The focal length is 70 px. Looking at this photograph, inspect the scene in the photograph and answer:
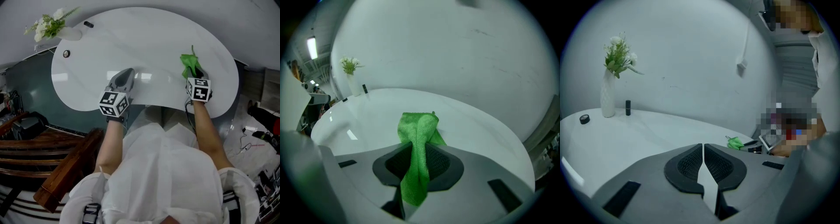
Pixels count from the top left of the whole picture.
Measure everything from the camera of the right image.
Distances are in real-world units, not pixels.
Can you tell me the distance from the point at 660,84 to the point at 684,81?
0.149 metres

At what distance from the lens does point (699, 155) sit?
0.091 meters

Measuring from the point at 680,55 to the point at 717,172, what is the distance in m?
0.509

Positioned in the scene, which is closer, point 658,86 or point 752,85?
point 658,86

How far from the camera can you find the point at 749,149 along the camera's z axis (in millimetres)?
218

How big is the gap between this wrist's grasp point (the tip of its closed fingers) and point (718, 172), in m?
0.052

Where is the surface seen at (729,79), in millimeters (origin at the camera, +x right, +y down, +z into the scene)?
(233, -263, 484)

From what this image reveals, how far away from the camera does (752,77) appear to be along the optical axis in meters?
0.566

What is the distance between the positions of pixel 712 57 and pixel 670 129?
516 millimetres

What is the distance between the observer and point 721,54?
1.264 feet

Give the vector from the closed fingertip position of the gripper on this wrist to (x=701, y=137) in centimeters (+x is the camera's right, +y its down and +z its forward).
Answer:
(-0.7, 7.0, 19.7)

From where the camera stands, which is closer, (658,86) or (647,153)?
(647,153)

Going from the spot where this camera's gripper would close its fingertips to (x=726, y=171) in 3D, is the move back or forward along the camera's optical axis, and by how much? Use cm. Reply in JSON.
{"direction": "back", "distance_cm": 5.3}

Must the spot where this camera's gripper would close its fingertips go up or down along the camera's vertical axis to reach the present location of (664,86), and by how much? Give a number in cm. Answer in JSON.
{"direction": "up", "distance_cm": 20.4}

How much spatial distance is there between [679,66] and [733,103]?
54.0 centimetres

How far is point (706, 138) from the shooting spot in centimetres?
31.0

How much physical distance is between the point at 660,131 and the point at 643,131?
7.2 centimetres

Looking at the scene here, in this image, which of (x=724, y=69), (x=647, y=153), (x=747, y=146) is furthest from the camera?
(x=724, y=69)

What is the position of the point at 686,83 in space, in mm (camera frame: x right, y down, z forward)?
(-95, -180, 390)

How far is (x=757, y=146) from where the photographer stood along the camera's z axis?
0.642 ft

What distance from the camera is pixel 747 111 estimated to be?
71.2cm

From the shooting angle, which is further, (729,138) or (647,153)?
(729,138)

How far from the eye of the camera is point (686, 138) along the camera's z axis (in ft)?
0.879

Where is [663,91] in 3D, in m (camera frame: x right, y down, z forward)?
(-0.229, -0.126, 0.358)

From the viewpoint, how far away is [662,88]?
351 mm

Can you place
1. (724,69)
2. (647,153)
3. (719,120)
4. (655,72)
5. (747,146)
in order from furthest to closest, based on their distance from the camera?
(719,120)
(724,69)
(655,72)
(747,146)
(647,153)

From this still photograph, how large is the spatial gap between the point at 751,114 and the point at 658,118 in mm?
1026
